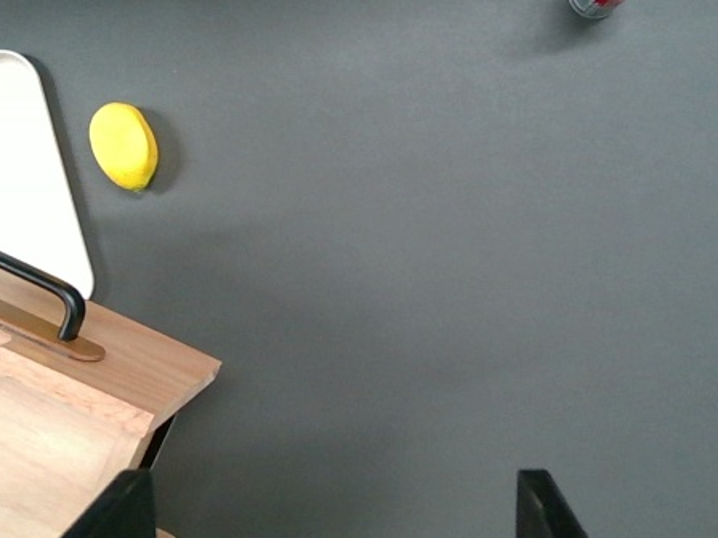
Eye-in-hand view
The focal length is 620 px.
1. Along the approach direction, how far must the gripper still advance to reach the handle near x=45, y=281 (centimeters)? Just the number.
17.6
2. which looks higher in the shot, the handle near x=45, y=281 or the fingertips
the handle near x=45, y=281
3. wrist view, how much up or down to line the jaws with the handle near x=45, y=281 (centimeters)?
2.5 up
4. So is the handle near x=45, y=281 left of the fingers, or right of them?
left
